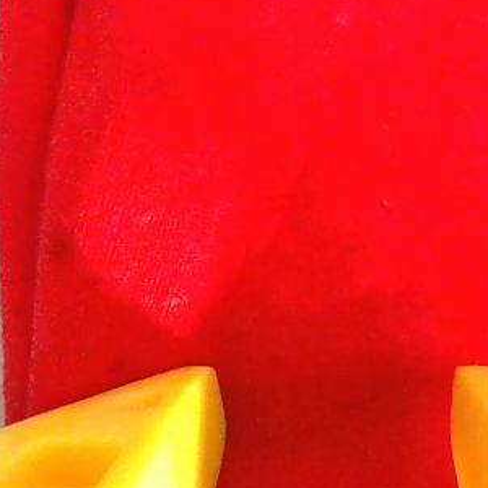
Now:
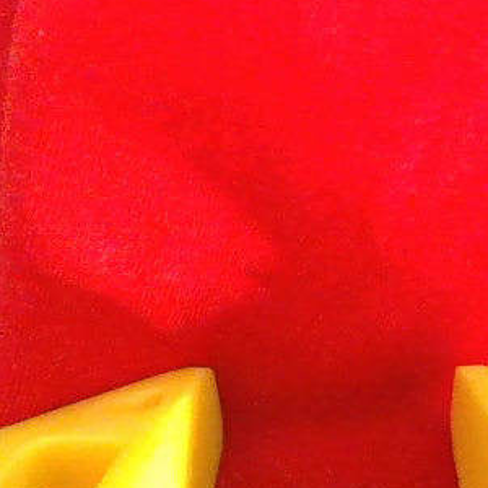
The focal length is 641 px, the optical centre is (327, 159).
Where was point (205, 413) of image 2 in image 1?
moved
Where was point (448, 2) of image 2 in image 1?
out of view
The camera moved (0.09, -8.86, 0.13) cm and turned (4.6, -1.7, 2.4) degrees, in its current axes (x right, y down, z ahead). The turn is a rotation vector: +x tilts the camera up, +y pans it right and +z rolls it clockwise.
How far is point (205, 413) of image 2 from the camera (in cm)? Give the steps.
Same point in image 1: it moved, so can't triangulate
Depth ≈ 8.7 cm
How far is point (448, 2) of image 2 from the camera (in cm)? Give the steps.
Same point in image 1: out of view, so can't triangulate
Depth ≈ 11.3 cm
